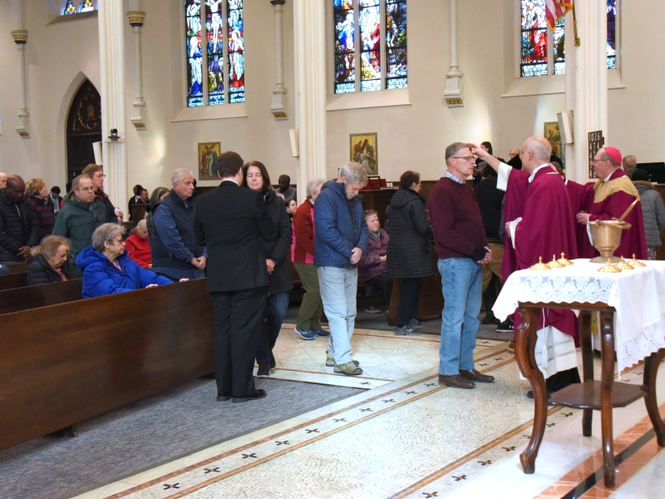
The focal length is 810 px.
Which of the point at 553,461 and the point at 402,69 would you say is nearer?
the point at 553,461

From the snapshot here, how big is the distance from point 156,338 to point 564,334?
267 centimetres

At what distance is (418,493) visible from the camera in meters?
3.60

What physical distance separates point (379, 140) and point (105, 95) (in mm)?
5867

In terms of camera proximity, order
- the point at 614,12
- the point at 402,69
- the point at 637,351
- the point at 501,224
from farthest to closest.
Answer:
the point at 402,69 > the point at 614,12 > the point at 501,224 > the point at 637,351

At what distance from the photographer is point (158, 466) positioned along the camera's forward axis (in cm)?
412

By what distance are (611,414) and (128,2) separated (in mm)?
17544

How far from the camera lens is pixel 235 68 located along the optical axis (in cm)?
1842

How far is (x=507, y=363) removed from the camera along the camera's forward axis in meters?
6.25

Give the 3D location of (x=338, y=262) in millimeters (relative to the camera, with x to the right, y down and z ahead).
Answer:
(46, 95, 5953)

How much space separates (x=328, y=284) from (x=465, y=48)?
414 inches

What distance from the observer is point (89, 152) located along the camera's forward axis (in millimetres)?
20360

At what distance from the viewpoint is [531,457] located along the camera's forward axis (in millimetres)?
3763

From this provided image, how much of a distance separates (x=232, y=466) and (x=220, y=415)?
3.53 feet

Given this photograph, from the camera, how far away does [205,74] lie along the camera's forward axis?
18.8 meters

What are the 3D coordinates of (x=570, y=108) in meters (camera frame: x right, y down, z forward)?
(2.93, -1.73, 9.88)

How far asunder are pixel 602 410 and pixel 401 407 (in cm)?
163

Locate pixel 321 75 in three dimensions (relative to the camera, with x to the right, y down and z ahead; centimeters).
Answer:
(-16, -250, 1154)

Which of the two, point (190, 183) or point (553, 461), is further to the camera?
point (190, 183)

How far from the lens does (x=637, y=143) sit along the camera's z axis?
44.6 ft

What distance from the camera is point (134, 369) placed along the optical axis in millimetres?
5222

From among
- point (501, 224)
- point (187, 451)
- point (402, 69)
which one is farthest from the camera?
point (402, 69)
